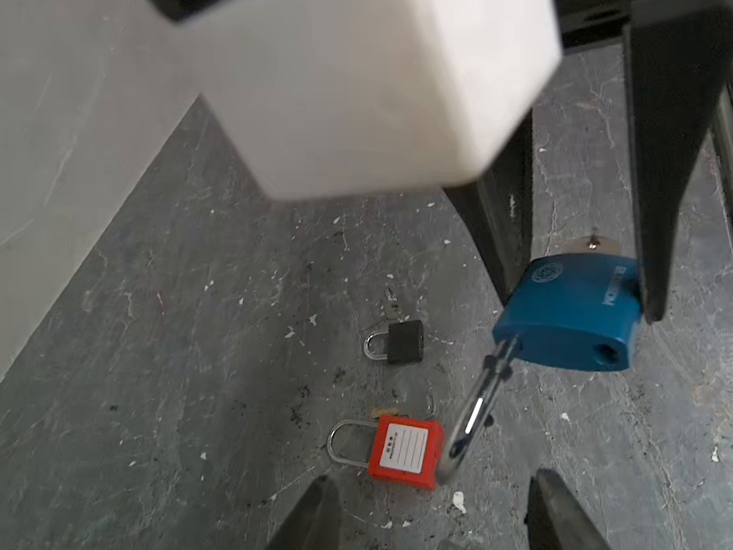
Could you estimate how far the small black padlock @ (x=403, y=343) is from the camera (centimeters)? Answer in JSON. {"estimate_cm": 37.0}
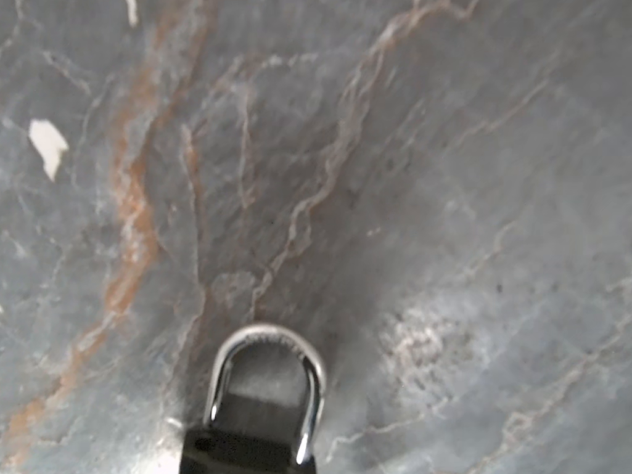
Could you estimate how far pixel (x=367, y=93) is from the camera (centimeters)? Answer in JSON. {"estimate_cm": 8.5}
